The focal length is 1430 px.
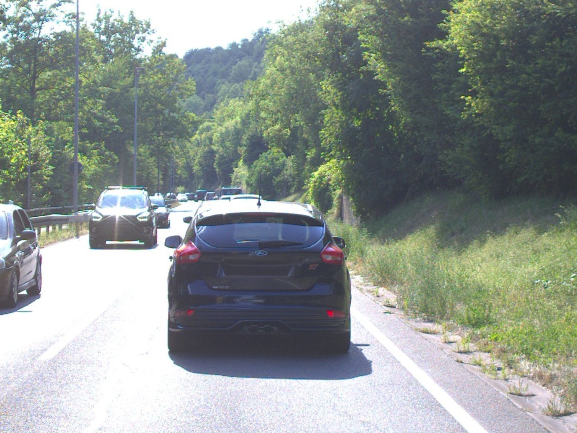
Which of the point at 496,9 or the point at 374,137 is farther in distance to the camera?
the point at 374,137

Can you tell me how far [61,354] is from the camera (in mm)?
13683

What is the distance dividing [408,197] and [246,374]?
34448mm

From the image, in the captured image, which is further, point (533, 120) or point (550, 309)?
point (533, 120)

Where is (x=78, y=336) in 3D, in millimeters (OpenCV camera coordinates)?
(-2283, 1297, 15556)

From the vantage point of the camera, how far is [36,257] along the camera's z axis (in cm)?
2180

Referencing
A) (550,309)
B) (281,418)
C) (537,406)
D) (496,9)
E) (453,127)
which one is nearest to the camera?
(281,418)

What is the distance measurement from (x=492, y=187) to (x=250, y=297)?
2270 centimetres

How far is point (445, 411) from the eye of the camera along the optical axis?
1036 centimetres

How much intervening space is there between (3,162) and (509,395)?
144ft

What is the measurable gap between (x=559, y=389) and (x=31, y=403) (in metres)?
4.13

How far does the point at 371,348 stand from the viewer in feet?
47.7

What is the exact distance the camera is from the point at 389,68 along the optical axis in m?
39.4

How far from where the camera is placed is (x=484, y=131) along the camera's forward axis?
32998 millimetres

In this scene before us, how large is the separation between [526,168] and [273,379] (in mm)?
22025

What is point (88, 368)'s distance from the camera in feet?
41.2

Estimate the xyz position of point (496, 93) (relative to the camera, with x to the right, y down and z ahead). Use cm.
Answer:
(430, -254, 2982)

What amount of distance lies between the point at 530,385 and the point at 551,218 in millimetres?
15418

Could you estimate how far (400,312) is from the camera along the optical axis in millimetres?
18966

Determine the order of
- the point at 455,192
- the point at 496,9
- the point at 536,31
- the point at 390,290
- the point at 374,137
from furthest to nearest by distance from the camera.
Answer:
the point at 374,137
the point at 455,192
the point at 496,9
the point at 536,31
the point at 390,290

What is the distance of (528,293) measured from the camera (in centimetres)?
1803

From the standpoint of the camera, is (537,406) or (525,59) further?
(525,59)

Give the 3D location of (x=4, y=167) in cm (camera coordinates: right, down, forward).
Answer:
(-1034, -177, 5187)
